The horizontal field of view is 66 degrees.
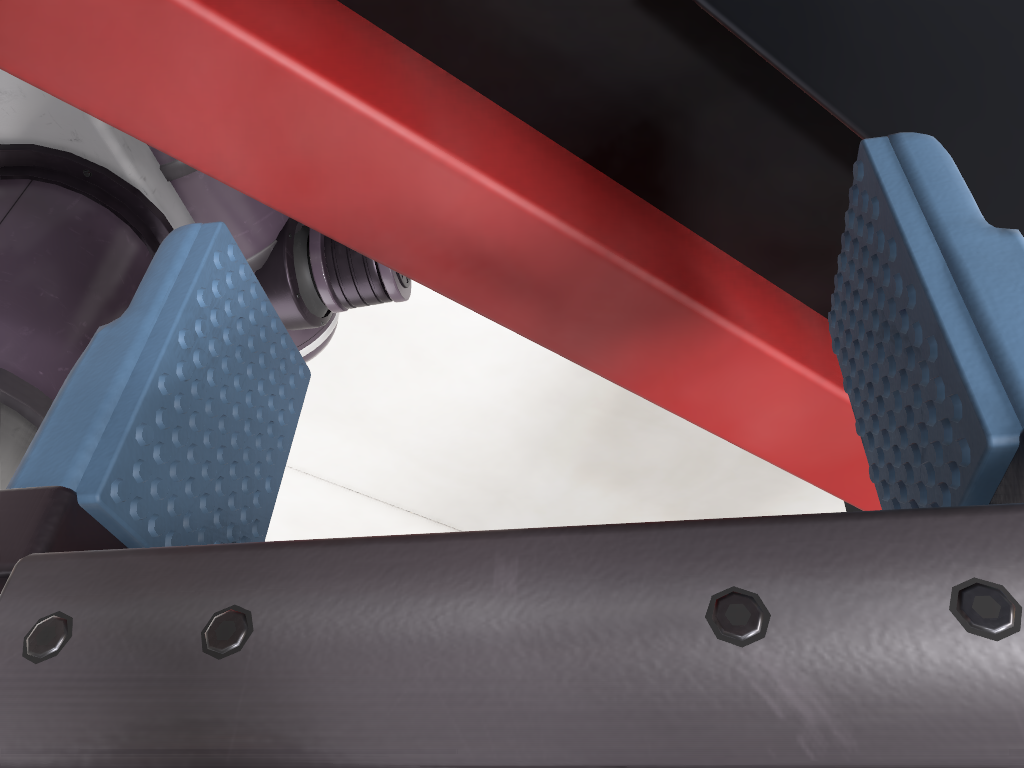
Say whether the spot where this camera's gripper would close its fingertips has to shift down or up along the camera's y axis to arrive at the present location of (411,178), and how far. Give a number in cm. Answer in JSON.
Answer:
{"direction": "up", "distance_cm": 1.8}

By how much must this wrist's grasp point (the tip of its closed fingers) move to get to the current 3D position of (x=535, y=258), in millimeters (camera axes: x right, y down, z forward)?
(0, -6, 20)

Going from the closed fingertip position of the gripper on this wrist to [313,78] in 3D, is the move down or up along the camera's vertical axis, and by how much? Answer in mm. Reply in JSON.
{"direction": "up", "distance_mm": 31}

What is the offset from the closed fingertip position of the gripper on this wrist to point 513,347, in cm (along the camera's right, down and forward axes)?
(-0.1, -6.0, 153.7)

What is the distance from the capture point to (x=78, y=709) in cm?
6.6

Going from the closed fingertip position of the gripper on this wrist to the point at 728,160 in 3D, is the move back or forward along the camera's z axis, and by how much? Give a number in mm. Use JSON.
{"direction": "forward", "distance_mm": 31}

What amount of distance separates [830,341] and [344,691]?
15.8 centimetres

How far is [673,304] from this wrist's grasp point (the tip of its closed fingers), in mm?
40

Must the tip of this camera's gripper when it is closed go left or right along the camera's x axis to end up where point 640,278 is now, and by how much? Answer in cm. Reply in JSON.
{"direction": "right", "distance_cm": 2.1}

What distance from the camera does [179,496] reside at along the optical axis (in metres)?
0.106

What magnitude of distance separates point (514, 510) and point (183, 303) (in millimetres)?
2101

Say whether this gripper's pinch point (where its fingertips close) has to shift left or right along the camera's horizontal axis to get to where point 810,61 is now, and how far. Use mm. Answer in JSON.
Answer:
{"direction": "right", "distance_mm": 44}

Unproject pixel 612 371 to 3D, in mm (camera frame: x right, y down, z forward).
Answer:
(22, -3, 175)

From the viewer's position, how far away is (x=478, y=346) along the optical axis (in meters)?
1.670

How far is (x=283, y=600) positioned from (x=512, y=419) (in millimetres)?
1793

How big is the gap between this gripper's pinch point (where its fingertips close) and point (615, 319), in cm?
3.7

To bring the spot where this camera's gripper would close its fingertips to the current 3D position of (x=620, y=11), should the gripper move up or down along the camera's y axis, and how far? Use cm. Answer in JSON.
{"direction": "up", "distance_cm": 4.8}

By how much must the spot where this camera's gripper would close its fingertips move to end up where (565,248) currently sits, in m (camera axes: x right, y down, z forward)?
(0.006, -0.008, 0.018)

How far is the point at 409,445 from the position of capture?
6.439 ft

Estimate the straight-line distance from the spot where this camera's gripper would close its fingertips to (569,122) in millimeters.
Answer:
43
